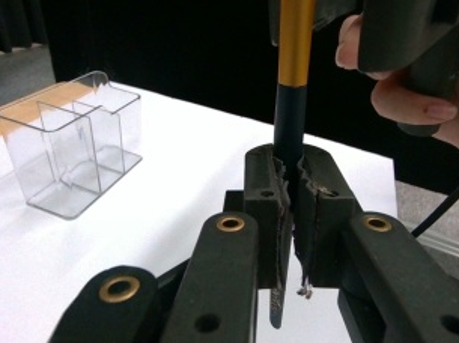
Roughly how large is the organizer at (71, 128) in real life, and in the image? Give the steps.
Actual span ≈ 12.1 cm
Edge pixels: (59, 84), (99, 196)
Span in the image = sqrt((99 - 59)^2 + (196 - 84)^2) = 119 px
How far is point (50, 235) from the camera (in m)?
0.303
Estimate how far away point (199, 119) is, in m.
0.521
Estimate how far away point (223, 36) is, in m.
1.096
